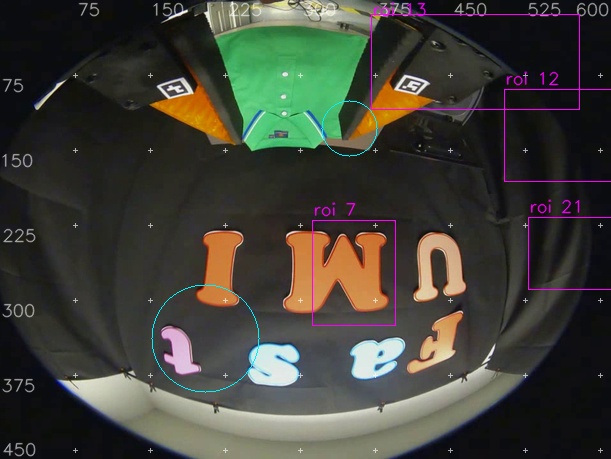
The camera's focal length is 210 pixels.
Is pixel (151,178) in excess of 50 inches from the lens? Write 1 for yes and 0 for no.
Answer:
0
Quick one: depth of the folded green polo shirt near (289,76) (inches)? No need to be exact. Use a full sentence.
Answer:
The folded green polo shirt near (289,76) sits 10 inches from the camera.
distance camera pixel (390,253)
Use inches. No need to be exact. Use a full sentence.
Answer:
In camera coordinates, pixel (390,253) has a depth of 29 inches.
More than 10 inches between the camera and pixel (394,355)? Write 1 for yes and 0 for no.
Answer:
1
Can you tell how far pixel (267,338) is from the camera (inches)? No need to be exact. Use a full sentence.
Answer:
Measured from the camera, pixel (267,338) is 26 inches away.
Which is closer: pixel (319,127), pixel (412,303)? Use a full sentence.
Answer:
Of pixel (319,127) and pixel (412,303), nearest the camera position is pixel (319,127).
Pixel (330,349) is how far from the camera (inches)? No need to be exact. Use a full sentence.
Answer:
The depth of pixel (330,349) is 25 inches.
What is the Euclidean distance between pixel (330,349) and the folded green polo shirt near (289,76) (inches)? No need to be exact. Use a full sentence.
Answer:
Pixel (330,349) and the folded green polo shirt near (289,76) are 35 inches apart.
